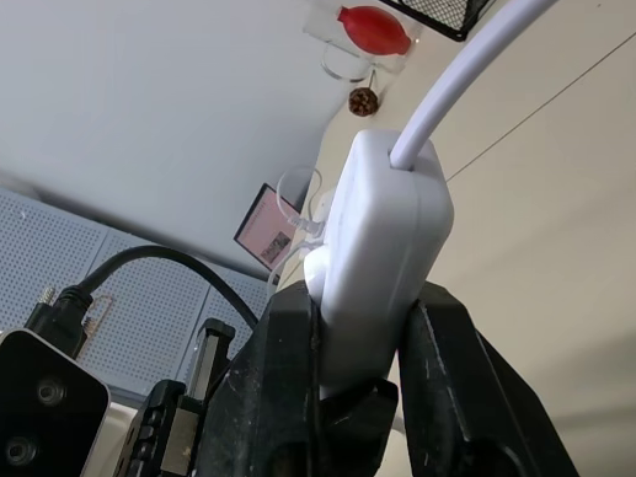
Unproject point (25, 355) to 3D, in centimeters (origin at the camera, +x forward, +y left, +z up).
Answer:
(13.2, 8.2, -3.3)

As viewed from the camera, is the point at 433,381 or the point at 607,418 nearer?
the point at 433,381

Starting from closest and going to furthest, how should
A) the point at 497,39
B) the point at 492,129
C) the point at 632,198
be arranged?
the point at 497,39
the point at 632,198
the point at 492,129

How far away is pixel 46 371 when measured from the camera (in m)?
0.136

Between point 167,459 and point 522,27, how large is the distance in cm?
13.0

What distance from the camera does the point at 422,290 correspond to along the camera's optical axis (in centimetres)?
8.1

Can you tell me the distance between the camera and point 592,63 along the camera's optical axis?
0.243 metres

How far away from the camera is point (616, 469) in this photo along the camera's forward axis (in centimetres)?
14.9

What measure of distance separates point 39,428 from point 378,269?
4.43 inches

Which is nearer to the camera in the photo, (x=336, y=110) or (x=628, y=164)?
(x=628, y=164)

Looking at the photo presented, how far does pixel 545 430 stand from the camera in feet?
0.206

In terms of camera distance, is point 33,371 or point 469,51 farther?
point 33,371

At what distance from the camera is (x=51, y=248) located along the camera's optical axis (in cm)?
124.6

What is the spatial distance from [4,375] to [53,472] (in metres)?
0.030

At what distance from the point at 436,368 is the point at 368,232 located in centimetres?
2.1

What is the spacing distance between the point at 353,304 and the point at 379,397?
0.076 ft

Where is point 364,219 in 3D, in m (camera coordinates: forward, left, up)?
(0.069, -0.007, 0.003)

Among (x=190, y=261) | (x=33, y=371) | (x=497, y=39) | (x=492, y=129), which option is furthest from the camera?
(x=492, y=129)

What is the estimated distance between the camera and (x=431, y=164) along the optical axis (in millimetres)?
76

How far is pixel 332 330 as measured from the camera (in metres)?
0.079

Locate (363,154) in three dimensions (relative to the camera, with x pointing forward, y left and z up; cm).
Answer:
(7.6, -0.7, 1.3)

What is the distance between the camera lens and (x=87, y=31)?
80.8 centimetres

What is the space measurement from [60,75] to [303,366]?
1.024 meters
